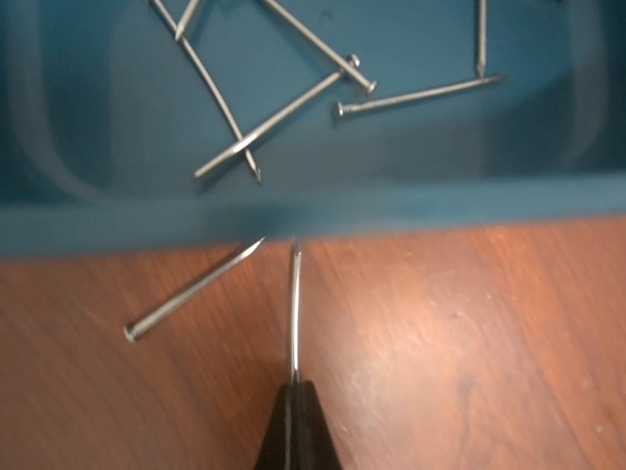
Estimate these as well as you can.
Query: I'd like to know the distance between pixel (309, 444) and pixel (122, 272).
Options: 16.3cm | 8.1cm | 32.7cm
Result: 8.1cm
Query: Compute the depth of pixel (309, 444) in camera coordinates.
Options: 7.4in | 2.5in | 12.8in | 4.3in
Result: 2.5in
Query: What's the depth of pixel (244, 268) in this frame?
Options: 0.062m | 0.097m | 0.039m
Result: 0.097m
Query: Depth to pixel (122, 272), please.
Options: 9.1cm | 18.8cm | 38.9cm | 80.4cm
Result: 9.1cm
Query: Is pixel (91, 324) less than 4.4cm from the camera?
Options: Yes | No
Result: No
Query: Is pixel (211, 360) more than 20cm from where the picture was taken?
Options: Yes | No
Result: No
